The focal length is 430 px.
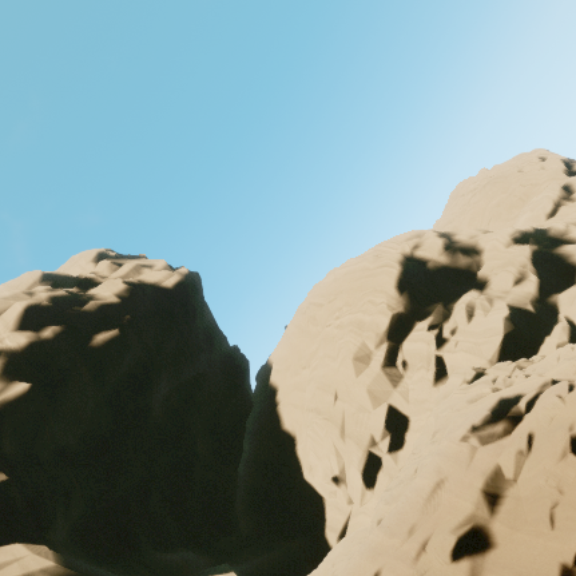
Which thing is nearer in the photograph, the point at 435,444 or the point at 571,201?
the point at 435,444

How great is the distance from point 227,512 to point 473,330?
15.9m

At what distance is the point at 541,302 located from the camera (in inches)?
916

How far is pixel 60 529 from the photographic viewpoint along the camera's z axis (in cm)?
1881

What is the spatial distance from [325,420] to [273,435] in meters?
4.83

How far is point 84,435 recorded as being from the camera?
2348 cm

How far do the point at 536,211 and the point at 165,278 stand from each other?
1186 inches

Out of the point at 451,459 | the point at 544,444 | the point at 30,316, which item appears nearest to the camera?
the point at 544,444

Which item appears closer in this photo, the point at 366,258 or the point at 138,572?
the point at 138,572

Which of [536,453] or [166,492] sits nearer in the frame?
[536,453]

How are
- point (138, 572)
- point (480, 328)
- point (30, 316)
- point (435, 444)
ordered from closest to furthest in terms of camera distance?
point (435, 444)
point (138, 572)
point (480, 328)
point (30, 316)

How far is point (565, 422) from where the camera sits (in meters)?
11.7

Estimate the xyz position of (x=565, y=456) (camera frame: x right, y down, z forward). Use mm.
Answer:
(6601, 4031, 11313)

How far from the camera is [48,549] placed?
1560 cm

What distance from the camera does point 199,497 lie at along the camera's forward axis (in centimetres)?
2418

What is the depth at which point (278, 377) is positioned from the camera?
26.6 m

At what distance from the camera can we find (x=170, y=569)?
56.8 feet

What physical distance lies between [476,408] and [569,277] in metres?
15.7

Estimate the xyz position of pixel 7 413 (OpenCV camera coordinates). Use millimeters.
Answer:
(-13890, 6204, 20064)

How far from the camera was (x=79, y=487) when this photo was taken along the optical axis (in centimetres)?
2031

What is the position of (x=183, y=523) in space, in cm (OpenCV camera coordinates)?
(-551, 1212, 2228)

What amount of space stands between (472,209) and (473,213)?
48 centimetres

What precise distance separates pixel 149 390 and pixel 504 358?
20190 millimetres
